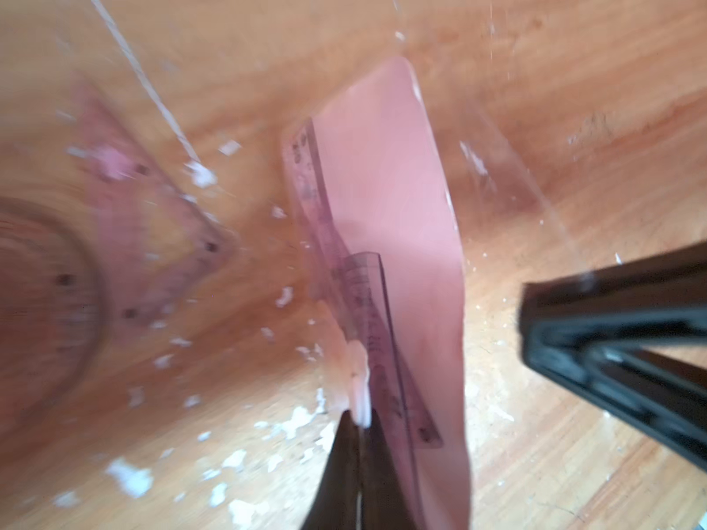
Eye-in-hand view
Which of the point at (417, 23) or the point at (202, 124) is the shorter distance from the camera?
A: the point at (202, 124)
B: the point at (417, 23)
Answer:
A: the point at (202, 124)
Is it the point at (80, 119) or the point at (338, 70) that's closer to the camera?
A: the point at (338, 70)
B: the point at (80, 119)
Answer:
B: the point at (80, 119)
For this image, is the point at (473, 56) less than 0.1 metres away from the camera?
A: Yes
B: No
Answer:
B: No
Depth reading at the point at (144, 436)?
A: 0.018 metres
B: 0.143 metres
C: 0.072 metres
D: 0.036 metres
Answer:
B: 0.143 metres
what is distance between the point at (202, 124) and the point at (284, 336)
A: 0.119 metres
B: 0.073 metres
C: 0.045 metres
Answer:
A: 0.119 metres
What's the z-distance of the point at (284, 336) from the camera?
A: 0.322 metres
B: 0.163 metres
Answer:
B: 0.163 metres
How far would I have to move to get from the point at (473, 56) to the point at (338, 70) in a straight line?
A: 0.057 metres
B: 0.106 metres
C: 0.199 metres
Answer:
B: 0.106 metres
